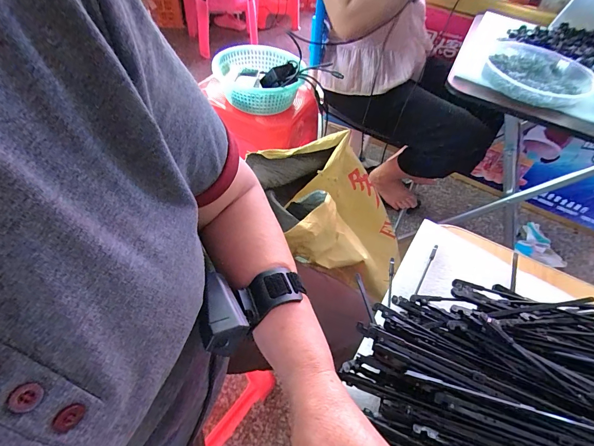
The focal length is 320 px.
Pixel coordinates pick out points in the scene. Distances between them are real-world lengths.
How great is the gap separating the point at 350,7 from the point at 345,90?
8.39 inches

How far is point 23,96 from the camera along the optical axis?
139 mm

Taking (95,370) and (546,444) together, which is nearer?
(95,370)

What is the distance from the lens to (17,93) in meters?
0.137

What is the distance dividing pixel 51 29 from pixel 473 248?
16.36 inches

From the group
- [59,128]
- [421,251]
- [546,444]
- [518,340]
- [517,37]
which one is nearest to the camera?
[59,128]

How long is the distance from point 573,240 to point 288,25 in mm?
2327

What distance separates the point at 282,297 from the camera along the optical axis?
0.270 metres

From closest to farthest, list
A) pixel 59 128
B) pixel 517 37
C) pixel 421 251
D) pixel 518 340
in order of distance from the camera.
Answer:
pixel 59 128
pixel 518 340
pixel 421 251
pixel 517 37

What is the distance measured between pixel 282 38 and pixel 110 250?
102.63 inches

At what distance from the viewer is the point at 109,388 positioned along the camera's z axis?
17.2cm

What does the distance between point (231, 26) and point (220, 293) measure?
2769 millimetres

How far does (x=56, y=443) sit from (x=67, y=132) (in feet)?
0.491

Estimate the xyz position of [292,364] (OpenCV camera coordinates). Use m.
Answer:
(-0.003, 0.106, 0.241)

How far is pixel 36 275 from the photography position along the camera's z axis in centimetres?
14.5

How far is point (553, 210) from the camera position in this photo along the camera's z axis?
144.6 cm

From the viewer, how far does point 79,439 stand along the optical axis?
0.164 metres

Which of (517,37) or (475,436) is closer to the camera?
(475,436)

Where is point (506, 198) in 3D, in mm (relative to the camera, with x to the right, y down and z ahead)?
(568, -66, 871)

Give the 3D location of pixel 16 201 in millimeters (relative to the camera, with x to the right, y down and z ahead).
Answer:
(-118, -9, 135)

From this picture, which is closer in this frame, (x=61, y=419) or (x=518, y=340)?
(x=61, y=419)

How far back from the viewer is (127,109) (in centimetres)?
17.2

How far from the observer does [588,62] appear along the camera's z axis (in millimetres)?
757
